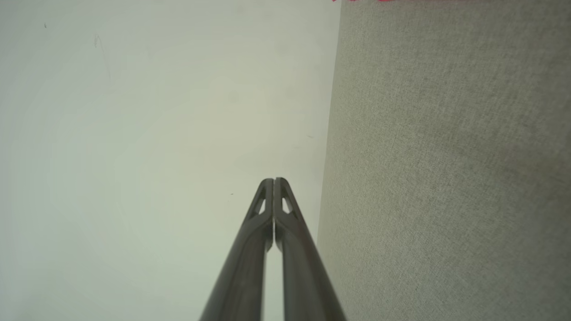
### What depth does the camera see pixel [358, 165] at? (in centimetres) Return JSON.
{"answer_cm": 30.5}

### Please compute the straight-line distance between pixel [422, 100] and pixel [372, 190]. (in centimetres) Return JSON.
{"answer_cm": 11.4}

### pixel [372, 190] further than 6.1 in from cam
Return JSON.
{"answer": true}

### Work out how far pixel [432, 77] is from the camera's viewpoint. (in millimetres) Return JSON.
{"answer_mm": 176}

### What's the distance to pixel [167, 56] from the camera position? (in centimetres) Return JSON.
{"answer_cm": 44.0}

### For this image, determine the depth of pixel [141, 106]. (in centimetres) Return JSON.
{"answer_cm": 45.4}

